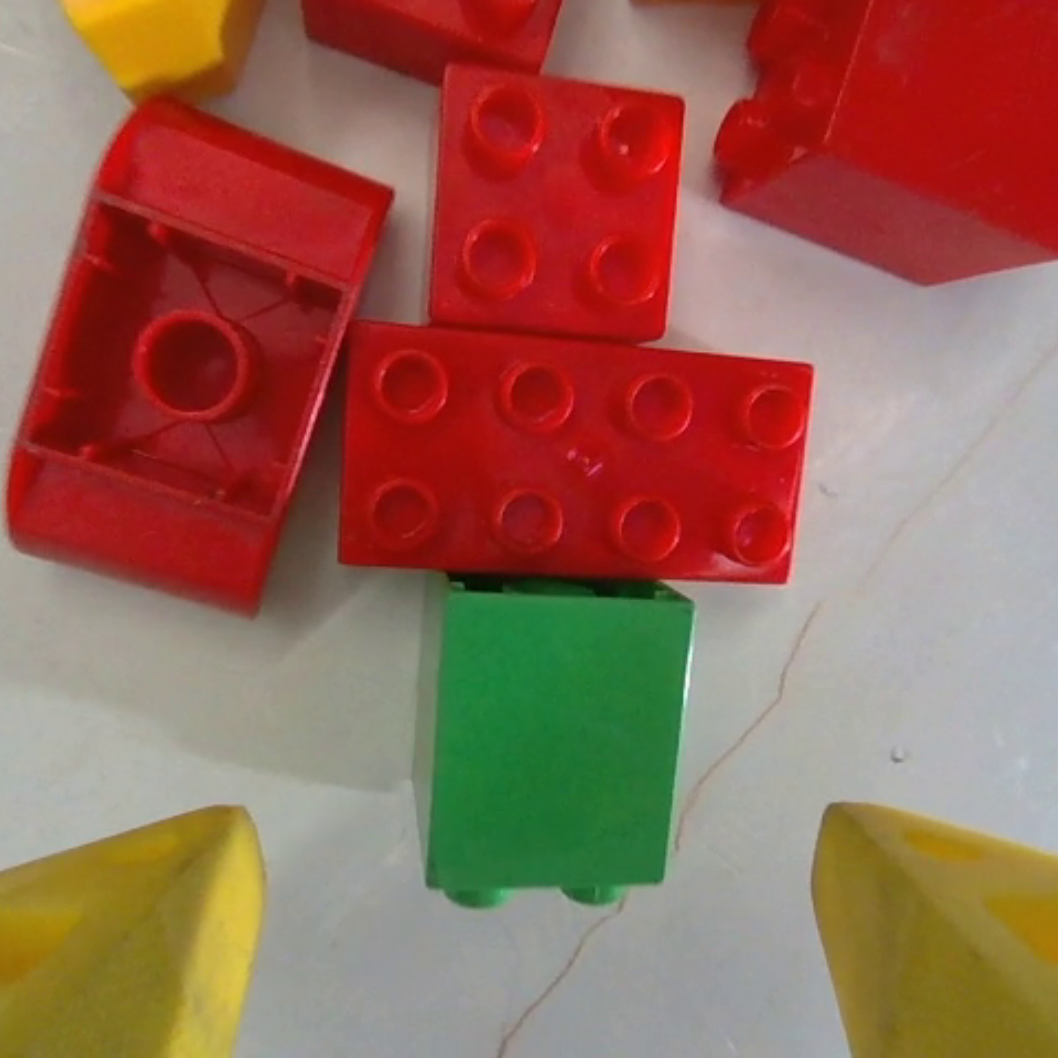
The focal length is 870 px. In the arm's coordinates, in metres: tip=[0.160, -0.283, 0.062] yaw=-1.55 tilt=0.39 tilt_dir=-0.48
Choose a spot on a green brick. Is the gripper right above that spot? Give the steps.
Green brick: pixel (554, 682)
Where the gripper would land: (516, 801)
Offset right in the picture ≈ 0.004 m
Offset up in the picture ≈ 0.015 m
Picture right, in the arm's axes = (cos(yaw), sin(yaw)) = (cos(-1.55), sin(-1.55)) = (0.021, -1.000)
Picture up, in the arm's axes = (-sin(yaw), cos(yaw)) = (1.000, 0.021)
Move = offset right × picture right + offset up × picture up = 0.004 × (0.021, -1.000) + 0.015 × (1.000, 0.021) = (0.015, -0.004) m
New position = tip + move = (0.160, -0.283) + (0.015, -0.004) = (0.175, -0.287) m
Distance to move = √(0.015² + (-0.004)²) = 0.016 m
Lined up (within 0.02 m)? 0.016 < 0.02, so yes
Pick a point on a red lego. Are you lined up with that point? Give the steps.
Red lego: pixel (225, 243)
Where the gripper would land: (516, 801)
Offset right in the picture ≈ -0.033 m
Offset up in the picture ≈ 0.067 m
Picture right, in the arm's axes = (cos(yaw), sin(yaw)) = (cos(-1.55), sin(-1.55)) = (0.021, -1.000)
Picture up, in the arm's axes = (-sin(yaw), cos(yaw)) = (1.000, 0.021)
Move = offset right × picture right + offset up × picture up = -0.033 × (0.021, -1.000) + 0.067 × (1.000, 0.021) = (0.066, 0.034) m
New position = tip + move = (0.160, -0.283) + (0.066, 0.034) = (0.226, -0.249) m
Distance to move = √(0.066² + 0.034²) = 0.074 m
Lined up (within 0.02 m)? 0.074 ≥ 0.02, so no
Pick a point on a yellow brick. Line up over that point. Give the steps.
Yellow brick: pixel (181, 49)
Where the gripper would land: (516, 801)
Offset right in the picture ≈ -0.038 m
Offset up in the picture ≈ 0.092 m
Picture right, in the arm's axes = (cos(yaw), sin(yaw)) = (cos(-1.55), sin(-1.55)) = (0.021, -1.000)
Picture up, in the arm's axes = (-sin(yaw), cos(yaw)) = (1.000, 0.021)
Move = offset right × picture right + offset up × picture up = -0.038 × (0.021, -1.000) + 0.092 × (1.000, 0.021) = (0.091, 0.040) m
New position = tip + move = (0.160, -0.283) + (0.091, 0.040) = (0.251, -0.243) m
Distance to move = √(0.091² + 0.040²) = 0.099 m
Lined up before the move (within 0.02 m)? 0.099 ≥ 0.02, so no
